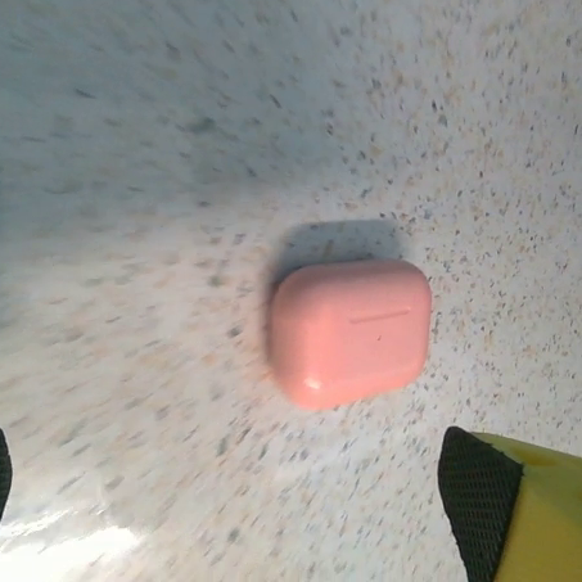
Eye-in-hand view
**Question:** Please tell me the depth of the pink case as seen from the camera. Answer in a sentence.
**Answer:** It's about 14.7 cm away.

**Question:** I'd like to know the width of the pink case. Answer in a sentence.
**Answer:** My estimate is 5.5 cm.

